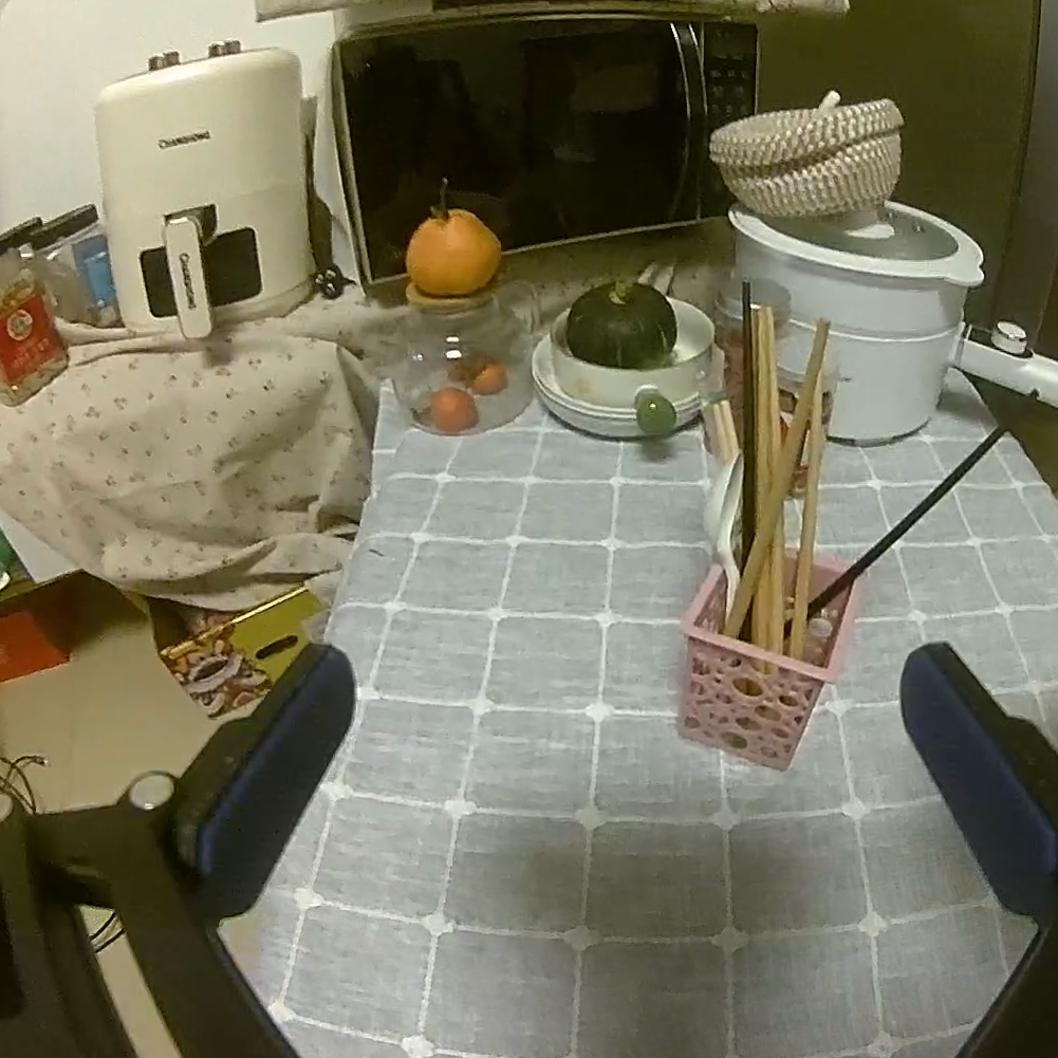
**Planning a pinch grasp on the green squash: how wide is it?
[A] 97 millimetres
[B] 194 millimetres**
[A]

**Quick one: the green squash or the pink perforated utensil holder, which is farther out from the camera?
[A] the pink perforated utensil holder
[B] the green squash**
[B]

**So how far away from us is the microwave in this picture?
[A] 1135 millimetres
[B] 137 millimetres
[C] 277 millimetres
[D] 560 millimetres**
[D]

